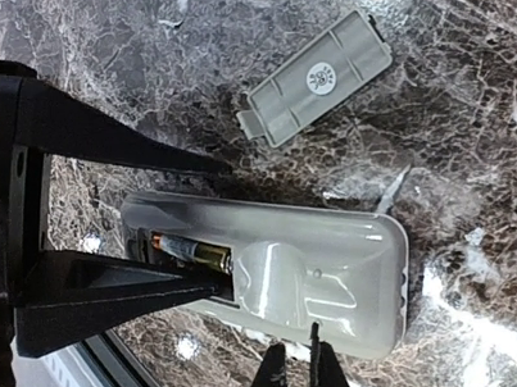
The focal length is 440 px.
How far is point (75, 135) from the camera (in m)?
0.120
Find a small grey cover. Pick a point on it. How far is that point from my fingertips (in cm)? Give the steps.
Where the fingertips would meet: at (298, 361), depth ≈ 9.4 cm
Small grey cover: at (348, 54), depth ≈ 14.6 cm
Ahead = object depth - fingertip depth = 14.6 - 9.4 = 5.2 cm
Right of the fingertips ≈ 1.7 cm
Down from the fingertips ≈ -8.0 cm
Total distance = √(ahead² + right² + down²) = √(5.2² + 1.7² + (-8.0)²) = 9.7 cm
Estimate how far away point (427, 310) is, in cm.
13.5
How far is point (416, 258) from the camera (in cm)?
13.7
